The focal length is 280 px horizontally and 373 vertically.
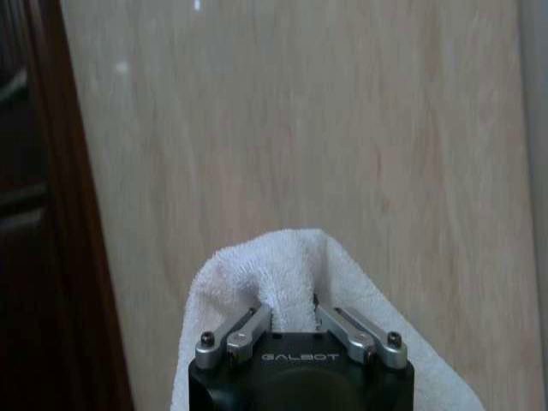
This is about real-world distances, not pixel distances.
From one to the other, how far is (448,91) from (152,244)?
1.138ft

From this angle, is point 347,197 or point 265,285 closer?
point 265,285

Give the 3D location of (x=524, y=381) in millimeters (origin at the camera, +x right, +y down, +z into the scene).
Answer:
(281, 146, 308)

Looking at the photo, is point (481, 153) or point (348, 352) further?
point (481, 153)

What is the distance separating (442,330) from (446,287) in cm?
3.9

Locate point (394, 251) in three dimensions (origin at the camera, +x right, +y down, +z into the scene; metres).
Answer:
(0.137, 0.037, 0.314)

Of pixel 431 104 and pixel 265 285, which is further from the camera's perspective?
pixel 431 104

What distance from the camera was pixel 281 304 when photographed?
0.173m

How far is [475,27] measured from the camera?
29.1 centimetres

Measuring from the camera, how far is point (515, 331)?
0.996 feet

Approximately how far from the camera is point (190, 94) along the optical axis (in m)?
0.298

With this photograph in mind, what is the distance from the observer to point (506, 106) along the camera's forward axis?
11.52 inches

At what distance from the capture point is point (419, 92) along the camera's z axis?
30.1cm

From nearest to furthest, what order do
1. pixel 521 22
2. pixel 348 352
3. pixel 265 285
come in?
1. pixel 348 352
2. pixel 265 285
3. pixel 521 22

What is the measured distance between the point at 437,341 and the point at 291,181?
0.715ft

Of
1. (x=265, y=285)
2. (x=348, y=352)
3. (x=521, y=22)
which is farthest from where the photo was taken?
(x=521, y=22)

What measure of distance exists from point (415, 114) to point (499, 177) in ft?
0.340

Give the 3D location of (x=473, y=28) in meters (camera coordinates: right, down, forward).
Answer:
(0.211, -0.142, 0.291)

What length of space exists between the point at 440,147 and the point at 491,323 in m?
0.158

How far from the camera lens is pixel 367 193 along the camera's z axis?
1.027 feet

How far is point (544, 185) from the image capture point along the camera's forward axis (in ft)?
0.945

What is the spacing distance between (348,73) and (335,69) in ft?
0.047

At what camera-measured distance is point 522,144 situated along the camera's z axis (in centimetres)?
29.4
